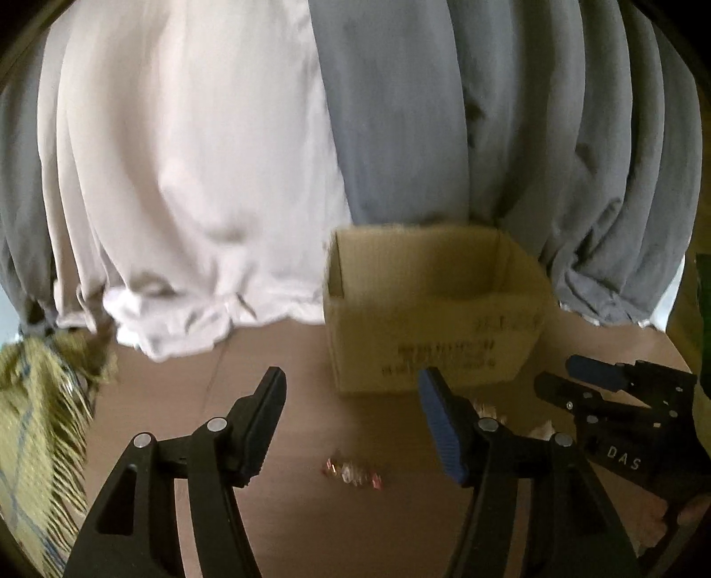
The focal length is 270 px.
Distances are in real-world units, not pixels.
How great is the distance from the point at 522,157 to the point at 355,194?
0.792 ft

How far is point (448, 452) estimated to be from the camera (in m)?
0.070

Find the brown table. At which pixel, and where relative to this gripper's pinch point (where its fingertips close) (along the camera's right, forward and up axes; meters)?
(276, 356), offset (-0.110, 0.247, -0.044)

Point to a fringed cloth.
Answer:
(40, 423)

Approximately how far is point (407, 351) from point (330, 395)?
4.73 inches

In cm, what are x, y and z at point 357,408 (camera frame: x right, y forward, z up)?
(0.5, 30.5, -12.6)

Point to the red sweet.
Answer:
[353, 474]

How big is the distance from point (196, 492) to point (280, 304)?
1.348ft

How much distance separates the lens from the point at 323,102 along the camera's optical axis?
0.257 m

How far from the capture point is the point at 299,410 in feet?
1.005

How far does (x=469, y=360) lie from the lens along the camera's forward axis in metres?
0.271

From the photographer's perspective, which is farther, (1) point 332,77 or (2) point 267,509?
(1) point 332,77

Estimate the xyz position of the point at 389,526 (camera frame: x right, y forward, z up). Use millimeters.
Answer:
(35, 192, -212)

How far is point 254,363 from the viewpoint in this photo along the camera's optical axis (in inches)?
14.52

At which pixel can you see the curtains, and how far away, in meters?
(400, 134), 0.270 meters

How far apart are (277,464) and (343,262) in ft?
0.865

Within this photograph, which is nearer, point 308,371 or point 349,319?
point 349,319

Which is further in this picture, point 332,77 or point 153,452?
point 332,77

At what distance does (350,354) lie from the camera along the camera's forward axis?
266 mm

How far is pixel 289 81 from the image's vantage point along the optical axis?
0.208 metres

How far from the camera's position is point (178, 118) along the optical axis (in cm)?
21.9
